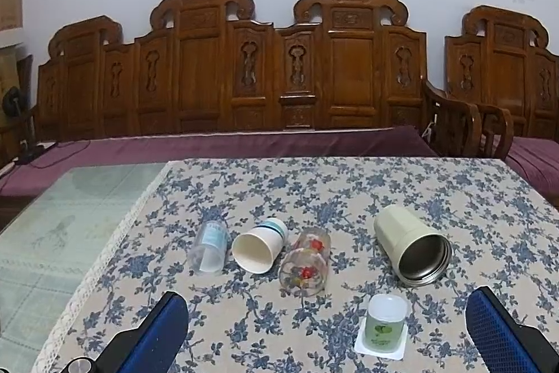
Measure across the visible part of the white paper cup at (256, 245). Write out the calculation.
Real span ≈ 9.7 cm
Edges: (243, 268), (274, 217)
Apparent span = √((274 − 243)² + (268 − 217)²) = 60 px
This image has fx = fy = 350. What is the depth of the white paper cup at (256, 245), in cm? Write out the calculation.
Distance from the camera = focal length × real span / apparent span = 350 × 9.7 / 60 = 56.6 cm
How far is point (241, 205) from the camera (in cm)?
71.3
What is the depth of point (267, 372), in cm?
36.9
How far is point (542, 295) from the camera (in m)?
0.471
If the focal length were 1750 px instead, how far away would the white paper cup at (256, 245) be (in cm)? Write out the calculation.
Distance from the camera = focal length × real span / apparent span = 1750 × 9.7 / 60 = 282.9 cm
